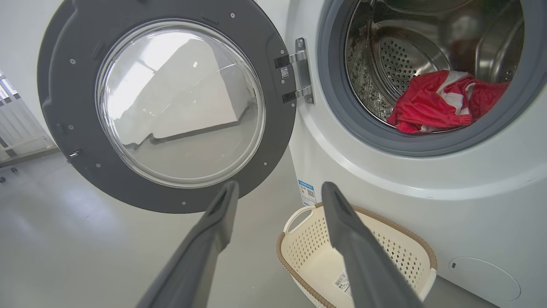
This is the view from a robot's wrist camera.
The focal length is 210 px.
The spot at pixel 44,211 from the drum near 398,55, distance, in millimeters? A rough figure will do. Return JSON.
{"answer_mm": 1776}

